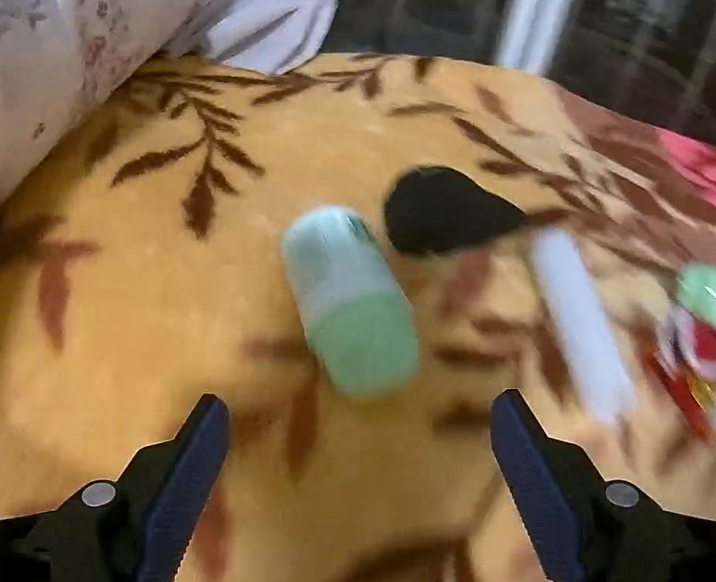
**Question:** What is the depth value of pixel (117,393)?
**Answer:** About 189 mm

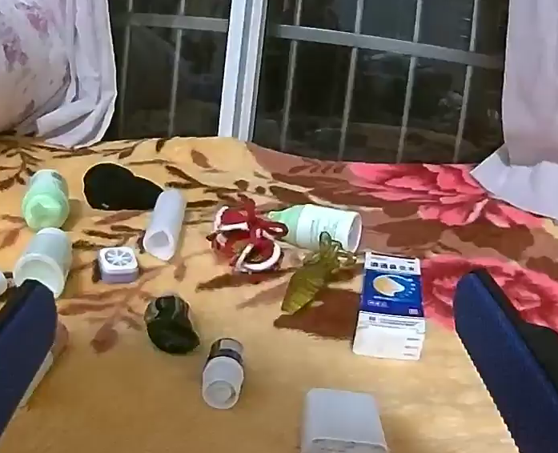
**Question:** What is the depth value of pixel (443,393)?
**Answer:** About 307 mm

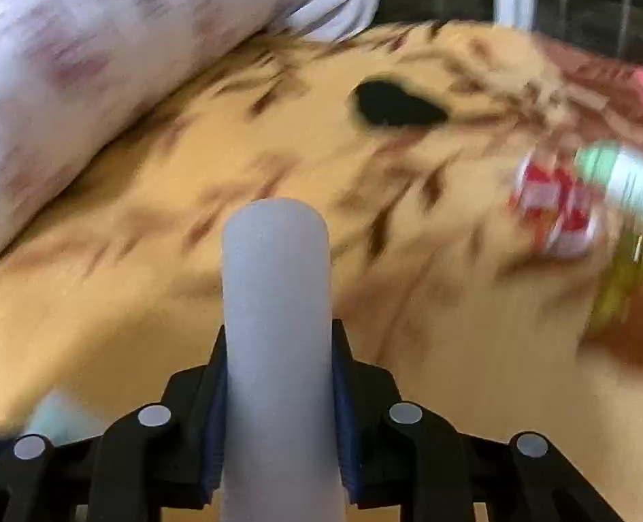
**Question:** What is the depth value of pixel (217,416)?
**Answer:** About 88 mm

